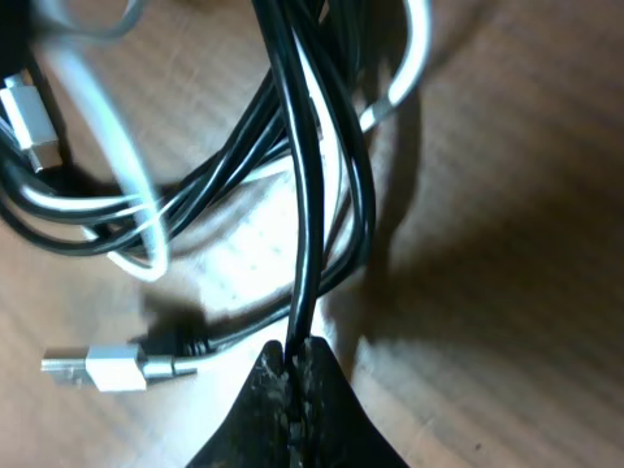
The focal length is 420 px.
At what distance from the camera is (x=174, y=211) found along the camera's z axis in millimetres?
108

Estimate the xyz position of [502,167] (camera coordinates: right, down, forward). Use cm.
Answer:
(3.6, -1.3, 8.3)

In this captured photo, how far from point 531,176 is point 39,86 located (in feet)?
0.418

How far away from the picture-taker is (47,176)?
0.392 ft

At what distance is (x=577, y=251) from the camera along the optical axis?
0.274 feet

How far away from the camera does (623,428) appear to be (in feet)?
0.298

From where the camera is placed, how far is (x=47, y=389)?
0.520 ft

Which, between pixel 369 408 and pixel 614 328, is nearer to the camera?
pixel 614 328

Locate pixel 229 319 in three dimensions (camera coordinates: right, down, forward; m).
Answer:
(-0.023, 0.024, 0.117)

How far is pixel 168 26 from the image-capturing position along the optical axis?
0.097 metres

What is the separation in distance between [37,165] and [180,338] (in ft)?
0.216

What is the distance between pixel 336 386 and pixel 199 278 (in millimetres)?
56

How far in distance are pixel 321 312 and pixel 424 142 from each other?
0.048 meters

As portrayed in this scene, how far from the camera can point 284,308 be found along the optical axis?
10.9cm

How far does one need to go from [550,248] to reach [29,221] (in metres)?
0.148

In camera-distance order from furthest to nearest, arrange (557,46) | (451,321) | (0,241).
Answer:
(0,241) > (451,321) > (557,46)

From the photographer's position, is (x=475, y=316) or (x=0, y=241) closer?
(x=475, y=316)

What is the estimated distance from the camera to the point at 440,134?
85mm

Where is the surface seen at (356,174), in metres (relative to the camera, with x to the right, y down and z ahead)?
(0.009, -0.012, 0.084)

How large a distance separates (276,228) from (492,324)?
0.173ft

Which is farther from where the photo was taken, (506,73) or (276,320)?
(276,320)

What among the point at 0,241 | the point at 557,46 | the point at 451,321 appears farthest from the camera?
the point at 0,241

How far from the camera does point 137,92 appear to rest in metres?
0.105
